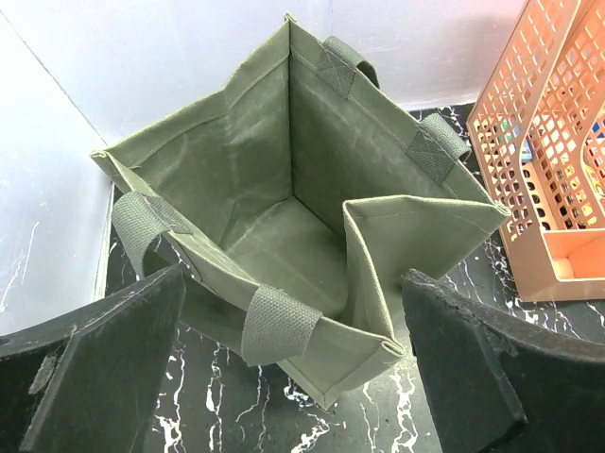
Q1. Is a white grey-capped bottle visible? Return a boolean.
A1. False

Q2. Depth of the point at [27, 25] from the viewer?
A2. 0.460 m

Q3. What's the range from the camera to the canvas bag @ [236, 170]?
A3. 0.409 m

